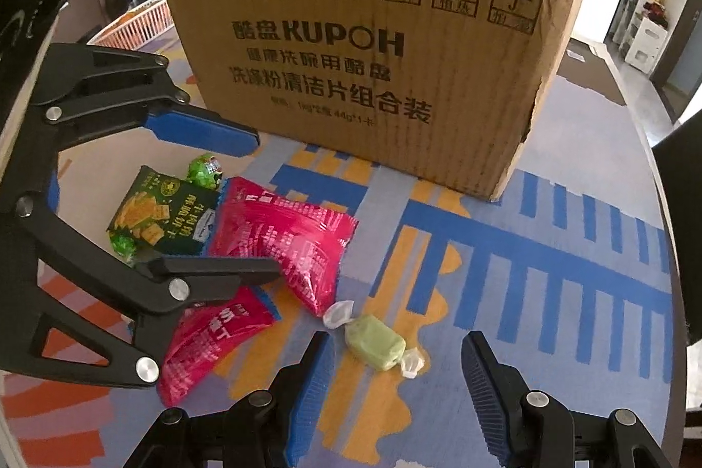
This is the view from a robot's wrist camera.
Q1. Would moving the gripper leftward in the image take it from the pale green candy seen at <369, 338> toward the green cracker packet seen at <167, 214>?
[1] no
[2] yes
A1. 2

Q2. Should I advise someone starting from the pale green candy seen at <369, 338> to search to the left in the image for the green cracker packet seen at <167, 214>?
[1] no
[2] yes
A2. 2

